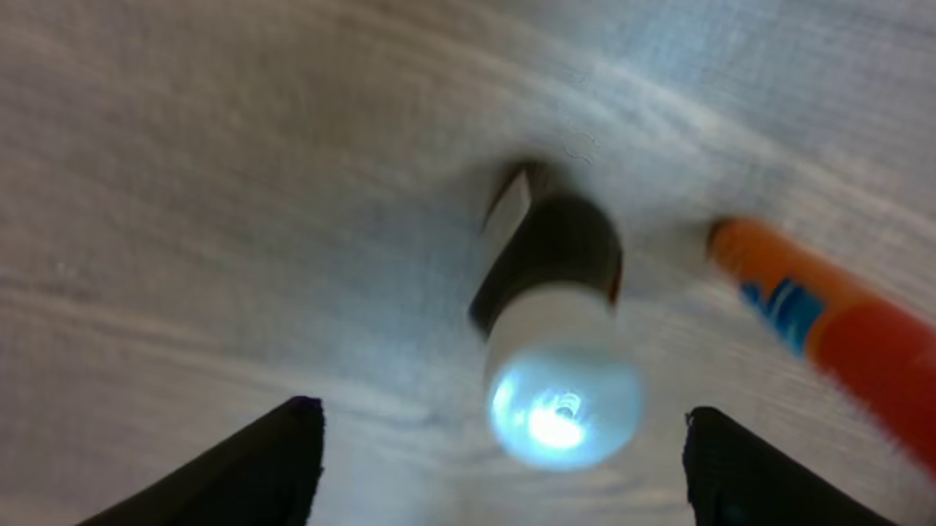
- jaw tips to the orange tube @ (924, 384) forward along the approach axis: 0.8 cm
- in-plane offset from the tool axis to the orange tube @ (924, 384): 8.5 cm to the right, 0.3 cm up
